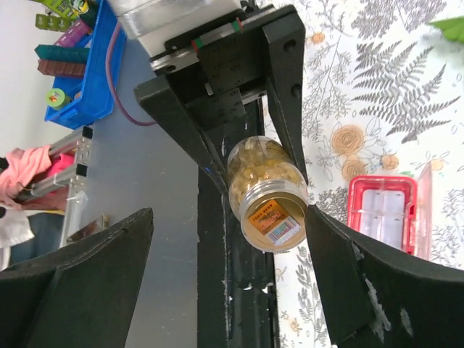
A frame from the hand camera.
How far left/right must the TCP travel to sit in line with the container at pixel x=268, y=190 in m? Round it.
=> Right by 0.02 meters
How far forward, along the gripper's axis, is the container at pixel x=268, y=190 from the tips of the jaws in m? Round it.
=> 0.01 meters
